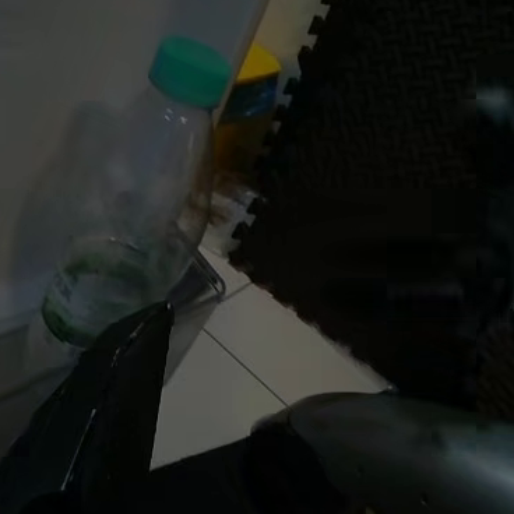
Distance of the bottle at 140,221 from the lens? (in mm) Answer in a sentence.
The camera is separated from the bottle at 140,221 by 286 mm.
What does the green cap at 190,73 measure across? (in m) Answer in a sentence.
To grasp the green cap at 190,73, the gripper must open about 0.032 m.
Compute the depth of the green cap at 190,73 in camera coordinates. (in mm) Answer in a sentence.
The green cap at 190,73 lies at roughly 241 mm from the camera.
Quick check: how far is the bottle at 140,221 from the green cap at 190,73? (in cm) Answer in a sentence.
The segment joining the bottle at 140,221 and the green cap at 190,73 has a length of 8.3 cm.
